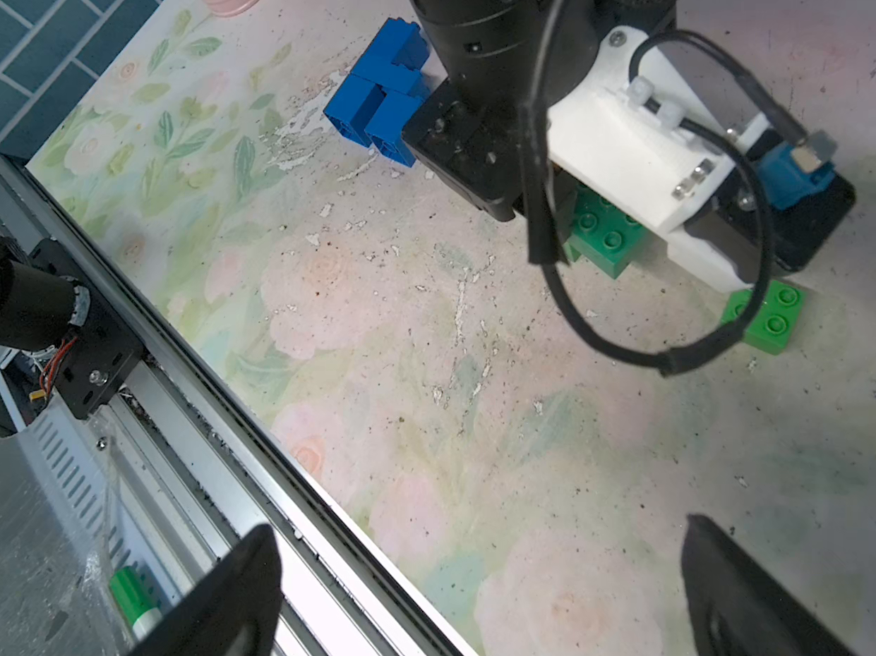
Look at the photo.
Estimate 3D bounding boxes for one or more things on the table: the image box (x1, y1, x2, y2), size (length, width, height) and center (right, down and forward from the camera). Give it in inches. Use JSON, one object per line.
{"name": "blue plastic block", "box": [324, 74, 385, 147], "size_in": [1.6, 1.4, 1.2], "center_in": [-2.5, -6.5, 14.9]}

